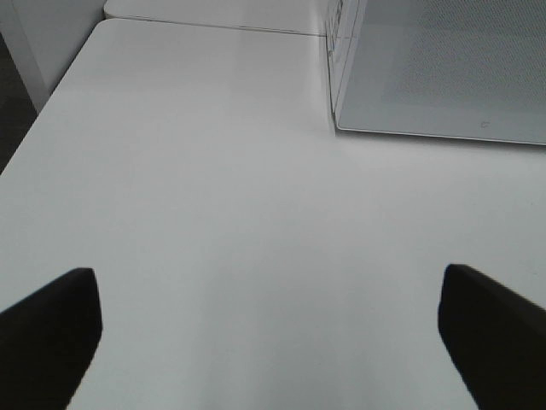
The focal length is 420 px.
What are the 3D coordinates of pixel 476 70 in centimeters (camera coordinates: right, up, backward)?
(22.6, 12.8, -46.9)

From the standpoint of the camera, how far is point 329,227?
1.452ft

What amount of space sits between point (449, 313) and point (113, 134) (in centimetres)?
48.7

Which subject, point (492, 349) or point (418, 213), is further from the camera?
point (418, 213)

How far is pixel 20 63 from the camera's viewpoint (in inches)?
22.56

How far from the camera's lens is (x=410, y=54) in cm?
45.3

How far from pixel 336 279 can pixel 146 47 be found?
0.490 meters

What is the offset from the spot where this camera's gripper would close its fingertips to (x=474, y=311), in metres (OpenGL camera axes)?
(0.050, 0.001, 0.016)

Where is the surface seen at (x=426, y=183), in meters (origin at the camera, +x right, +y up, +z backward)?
(0.181, 0.004, -0.495)

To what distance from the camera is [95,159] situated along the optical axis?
492 millimetres

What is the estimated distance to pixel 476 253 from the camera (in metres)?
0.430

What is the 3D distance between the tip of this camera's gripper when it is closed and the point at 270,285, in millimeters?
276

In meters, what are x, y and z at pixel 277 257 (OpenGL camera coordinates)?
(0.006, -0.070, -0.412)

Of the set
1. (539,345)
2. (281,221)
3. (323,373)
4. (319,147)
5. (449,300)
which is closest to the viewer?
(539,345)

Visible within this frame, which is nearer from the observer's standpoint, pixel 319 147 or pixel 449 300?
pixel 449 300

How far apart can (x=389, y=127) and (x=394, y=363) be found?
0.947ft

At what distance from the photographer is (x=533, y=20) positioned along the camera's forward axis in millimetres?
426

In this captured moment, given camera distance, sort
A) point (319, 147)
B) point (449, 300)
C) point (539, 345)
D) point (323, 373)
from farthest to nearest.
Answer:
point (319, 147)
point (323, 373)
point (449, 300)
point (539, 345)

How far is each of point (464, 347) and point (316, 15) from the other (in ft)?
2.540

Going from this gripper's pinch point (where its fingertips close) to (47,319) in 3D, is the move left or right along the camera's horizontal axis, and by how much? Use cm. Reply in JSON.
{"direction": "left", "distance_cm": 4.9}

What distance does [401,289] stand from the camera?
1.301ft

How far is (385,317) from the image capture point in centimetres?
37.6

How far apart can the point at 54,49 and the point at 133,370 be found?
48.7 cm

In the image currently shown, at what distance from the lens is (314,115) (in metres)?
0.576

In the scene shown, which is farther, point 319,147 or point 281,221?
point 319,147

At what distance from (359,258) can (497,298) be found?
0.326 meters

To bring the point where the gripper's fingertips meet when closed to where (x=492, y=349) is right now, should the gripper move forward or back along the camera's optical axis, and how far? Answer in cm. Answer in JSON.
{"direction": "back", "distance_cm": 2.3}
